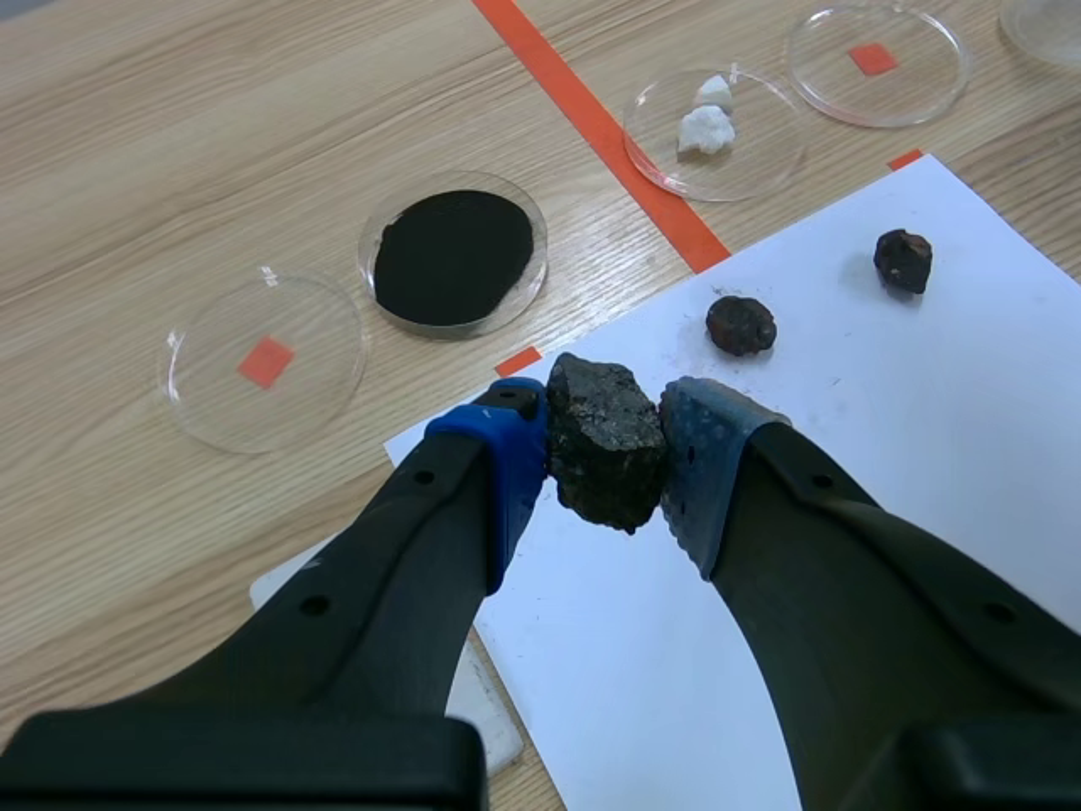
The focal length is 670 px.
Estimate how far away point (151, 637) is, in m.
0.251
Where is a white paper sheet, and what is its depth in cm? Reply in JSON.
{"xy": [943, 396], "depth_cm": 27.3}
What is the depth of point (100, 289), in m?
0.322
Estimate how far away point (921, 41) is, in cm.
35.8
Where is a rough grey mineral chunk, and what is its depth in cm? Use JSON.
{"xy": [605, 438], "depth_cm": 13.6}
